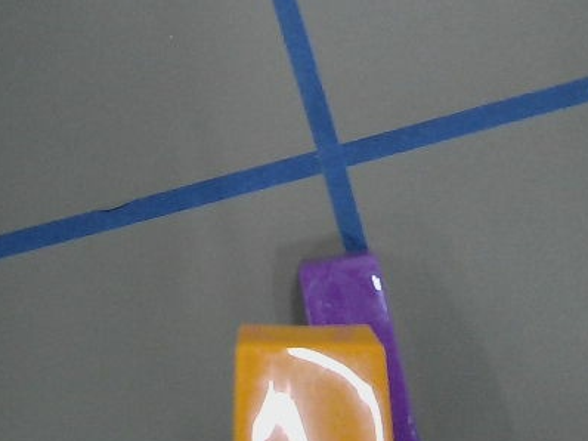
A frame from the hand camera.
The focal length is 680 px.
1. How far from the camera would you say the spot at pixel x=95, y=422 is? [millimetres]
298 mm.
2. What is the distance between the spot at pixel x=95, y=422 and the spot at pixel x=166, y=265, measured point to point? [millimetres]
Somewhere around 75 mm.
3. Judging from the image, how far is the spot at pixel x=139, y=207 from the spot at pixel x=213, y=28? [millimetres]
Estimated: 83 mm.
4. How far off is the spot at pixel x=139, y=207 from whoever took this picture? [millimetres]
It's about 291 mm away.
